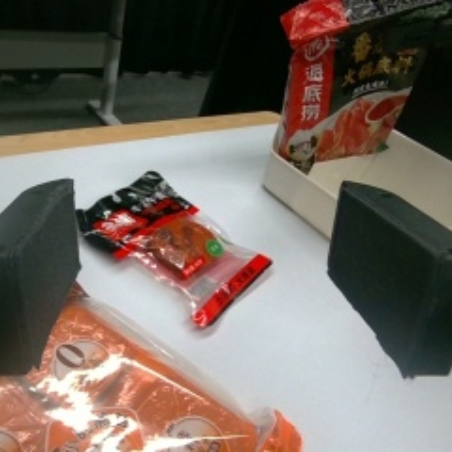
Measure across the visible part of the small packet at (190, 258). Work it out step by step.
Real size ≈ 15.1 cm
Edge pixels: (109, 196), (238, 296)
Size in pixels = √((238 - 109)² + (296 - 196)²) = 163 px
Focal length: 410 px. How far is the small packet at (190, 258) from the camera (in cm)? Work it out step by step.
Depth = focal length × real size / size in pixels = 410 × 15.1 / 163 = 38.0 cm
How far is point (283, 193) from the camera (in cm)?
46.1
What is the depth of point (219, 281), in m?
0.338
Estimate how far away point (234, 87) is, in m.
1.587
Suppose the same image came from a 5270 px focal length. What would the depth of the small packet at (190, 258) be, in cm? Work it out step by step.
Depth = focal length × real size / size in pixels = 5270 × 15.1 / 163 = 488.2 cm
